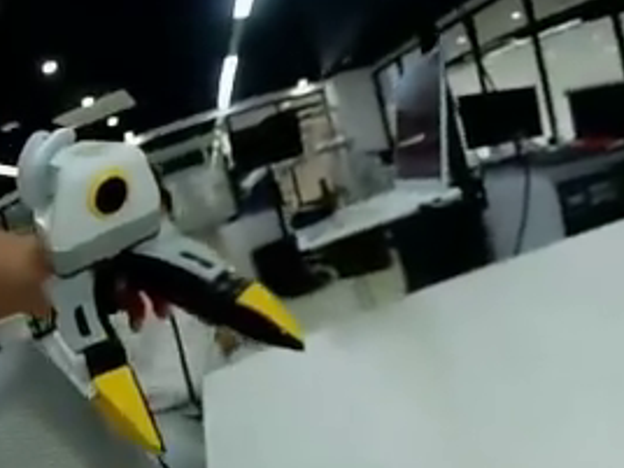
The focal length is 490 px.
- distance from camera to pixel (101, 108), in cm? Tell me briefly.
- In camera coordinates, pixel (101, 108) has a depth of 362.4 centimeters.
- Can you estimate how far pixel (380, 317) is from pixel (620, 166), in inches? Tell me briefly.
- The estimated distance from pixel (380, 317) to pixel (620, 166) is 71.0 inches.
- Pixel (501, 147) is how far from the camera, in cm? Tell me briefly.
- Pixel (501, 147) has a depth from the camera of 243.1 centimeters.
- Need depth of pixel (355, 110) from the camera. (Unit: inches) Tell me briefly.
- The camera sees pixel (355, 110) at a depth of 184.3 inches.
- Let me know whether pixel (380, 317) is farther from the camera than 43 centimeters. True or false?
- true
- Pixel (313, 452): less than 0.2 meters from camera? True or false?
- false
